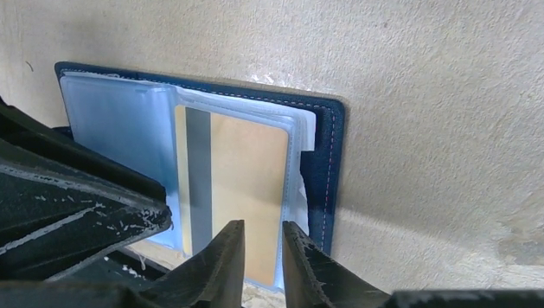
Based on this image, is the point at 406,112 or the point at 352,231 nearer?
the point at 406,112

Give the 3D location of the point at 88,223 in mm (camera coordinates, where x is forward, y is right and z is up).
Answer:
(154, -77, -29)

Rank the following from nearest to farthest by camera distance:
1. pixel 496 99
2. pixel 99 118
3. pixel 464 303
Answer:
1. pixel 464 303
2. pixel 496 99
3. pixel 99 118

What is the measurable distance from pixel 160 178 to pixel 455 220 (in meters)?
0.14

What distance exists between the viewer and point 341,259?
0.17 meters

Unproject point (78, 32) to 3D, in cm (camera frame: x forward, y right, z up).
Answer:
(18.8, -9.8, 6.1)

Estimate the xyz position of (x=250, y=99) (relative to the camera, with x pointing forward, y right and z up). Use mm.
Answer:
(153, -9, 22)

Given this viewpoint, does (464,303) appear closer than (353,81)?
Yes

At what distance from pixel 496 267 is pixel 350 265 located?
5.9cm

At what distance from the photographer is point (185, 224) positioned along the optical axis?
196 mm

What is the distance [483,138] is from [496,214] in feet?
0.10

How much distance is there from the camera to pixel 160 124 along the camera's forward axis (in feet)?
0.58

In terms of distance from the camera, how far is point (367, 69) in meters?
0.13

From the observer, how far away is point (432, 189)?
140 millimetres

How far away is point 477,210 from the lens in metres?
0.14

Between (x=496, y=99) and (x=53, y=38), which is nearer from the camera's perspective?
(x=496, y=99)

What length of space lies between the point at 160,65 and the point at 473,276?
0.528ft

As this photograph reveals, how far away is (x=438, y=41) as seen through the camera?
0.12 meters

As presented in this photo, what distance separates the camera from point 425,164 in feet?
0.45

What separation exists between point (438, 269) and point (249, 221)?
84mm

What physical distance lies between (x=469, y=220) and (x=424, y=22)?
73 millimetres

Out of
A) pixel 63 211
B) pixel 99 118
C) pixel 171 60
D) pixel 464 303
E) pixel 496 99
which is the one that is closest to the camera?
pixel 464 303

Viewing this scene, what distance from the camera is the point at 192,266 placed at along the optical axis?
0.09 m
